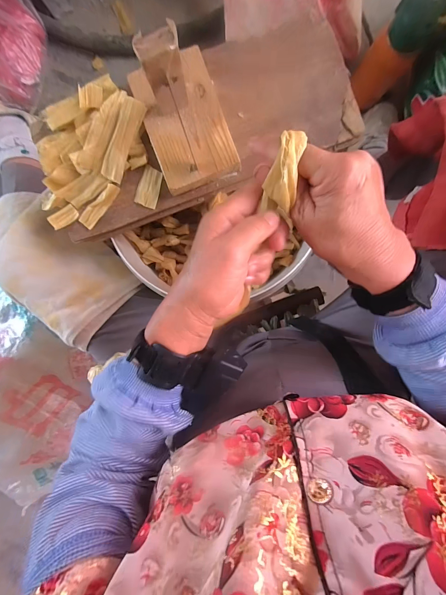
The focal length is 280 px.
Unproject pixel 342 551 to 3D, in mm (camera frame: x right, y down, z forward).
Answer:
(65, 137, 151)

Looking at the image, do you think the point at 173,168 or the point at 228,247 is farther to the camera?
the point at 173,168

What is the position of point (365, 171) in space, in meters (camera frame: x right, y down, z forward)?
(0.101, -0.089, 0.197)

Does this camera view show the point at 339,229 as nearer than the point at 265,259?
Yes

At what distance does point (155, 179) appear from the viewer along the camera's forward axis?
34.2 cm

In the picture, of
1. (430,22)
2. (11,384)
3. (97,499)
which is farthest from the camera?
(11,384)

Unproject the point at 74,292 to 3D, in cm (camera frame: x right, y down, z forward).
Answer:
(-20.9, -0.7, 39.1)

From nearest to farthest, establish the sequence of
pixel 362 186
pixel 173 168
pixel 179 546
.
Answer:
pixel 179 546
pixel 362 186
pixel 173 168

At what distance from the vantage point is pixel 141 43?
22.3 centimetres

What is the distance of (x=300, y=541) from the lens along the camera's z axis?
158 millimetres

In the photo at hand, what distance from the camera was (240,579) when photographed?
0.135m

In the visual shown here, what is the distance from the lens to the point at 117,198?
35.0 cm

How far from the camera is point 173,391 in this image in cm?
26.2

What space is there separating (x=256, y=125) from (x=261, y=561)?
0.394m

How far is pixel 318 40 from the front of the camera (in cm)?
32.4

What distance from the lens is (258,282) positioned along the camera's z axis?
0.831 ft

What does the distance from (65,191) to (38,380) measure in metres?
0.416

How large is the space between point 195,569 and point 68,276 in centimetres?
35.7

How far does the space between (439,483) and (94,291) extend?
406 millimetres

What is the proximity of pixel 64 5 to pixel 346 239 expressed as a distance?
0.834 metres

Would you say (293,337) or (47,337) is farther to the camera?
(47,337)

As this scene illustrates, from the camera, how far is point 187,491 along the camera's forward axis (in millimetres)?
199

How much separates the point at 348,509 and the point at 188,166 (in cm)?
33.7
